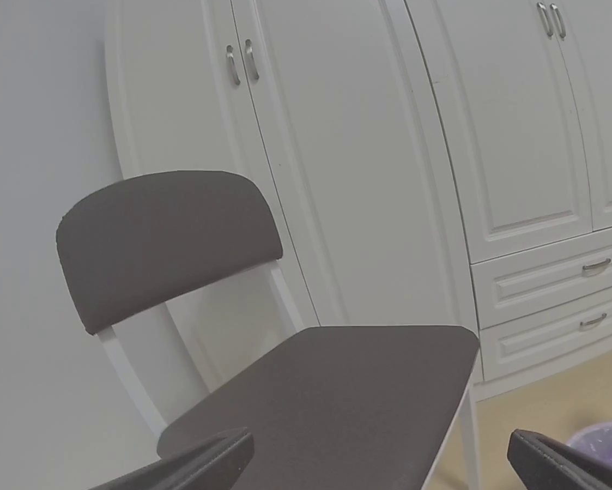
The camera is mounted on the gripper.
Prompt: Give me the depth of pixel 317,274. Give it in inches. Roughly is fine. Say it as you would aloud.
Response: Twenty-seven inches

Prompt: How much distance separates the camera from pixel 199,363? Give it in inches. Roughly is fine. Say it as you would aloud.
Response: Thirty inches

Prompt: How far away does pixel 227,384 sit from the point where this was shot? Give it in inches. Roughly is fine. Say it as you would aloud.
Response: Seventeen inches

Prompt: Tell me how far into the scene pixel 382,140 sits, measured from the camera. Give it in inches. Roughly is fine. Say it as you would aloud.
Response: Twenty-four inches

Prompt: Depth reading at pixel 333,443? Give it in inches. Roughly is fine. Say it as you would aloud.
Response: Nine inches

